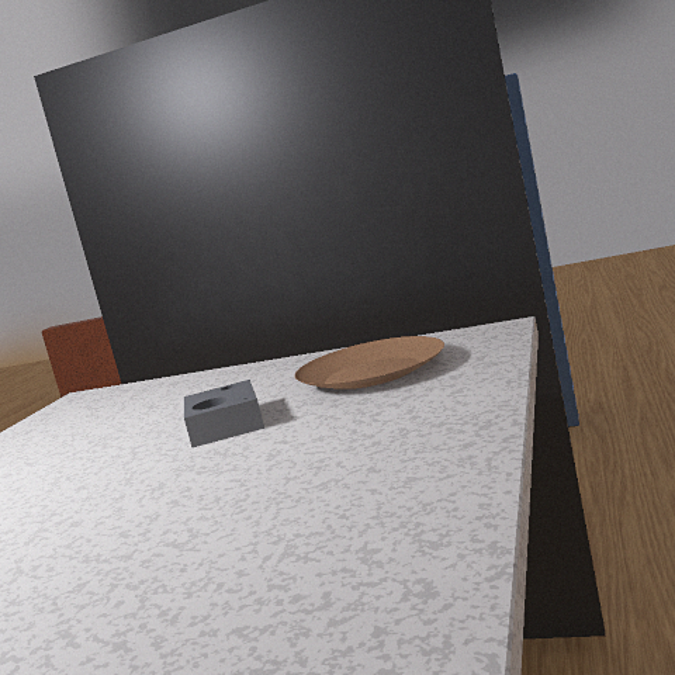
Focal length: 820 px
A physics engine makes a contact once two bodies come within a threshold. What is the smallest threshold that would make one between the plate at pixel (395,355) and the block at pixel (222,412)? 5.7 centimeters
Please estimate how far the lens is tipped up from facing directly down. 79 deg
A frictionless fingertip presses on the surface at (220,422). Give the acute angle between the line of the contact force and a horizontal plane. 0 deg
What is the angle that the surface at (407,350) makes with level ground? 23 deg
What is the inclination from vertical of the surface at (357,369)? 88 deg
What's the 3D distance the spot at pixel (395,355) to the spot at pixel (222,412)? 29.5 centimeters
